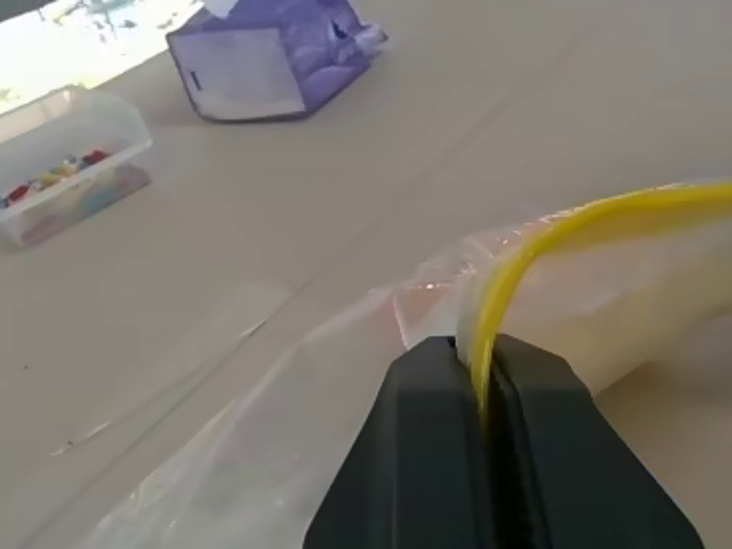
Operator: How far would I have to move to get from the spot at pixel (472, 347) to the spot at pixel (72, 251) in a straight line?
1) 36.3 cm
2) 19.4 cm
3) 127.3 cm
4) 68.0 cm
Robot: 1
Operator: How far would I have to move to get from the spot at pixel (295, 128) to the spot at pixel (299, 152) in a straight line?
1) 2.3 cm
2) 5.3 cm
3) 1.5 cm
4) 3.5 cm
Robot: 4
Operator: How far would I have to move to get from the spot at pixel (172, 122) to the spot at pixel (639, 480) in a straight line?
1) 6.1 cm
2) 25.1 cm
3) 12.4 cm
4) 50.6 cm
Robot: 4
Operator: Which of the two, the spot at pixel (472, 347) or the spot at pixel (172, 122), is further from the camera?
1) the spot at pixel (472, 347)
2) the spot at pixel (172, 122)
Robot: 2
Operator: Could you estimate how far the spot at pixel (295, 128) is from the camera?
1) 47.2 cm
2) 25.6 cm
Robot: 1
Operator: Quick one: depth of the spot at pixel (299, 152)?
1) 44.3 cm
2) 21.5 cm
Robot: 1
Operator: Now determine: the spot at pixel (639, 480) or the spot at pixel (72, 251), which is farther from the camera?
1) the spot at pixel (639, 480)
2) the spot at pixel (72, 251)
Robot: 2
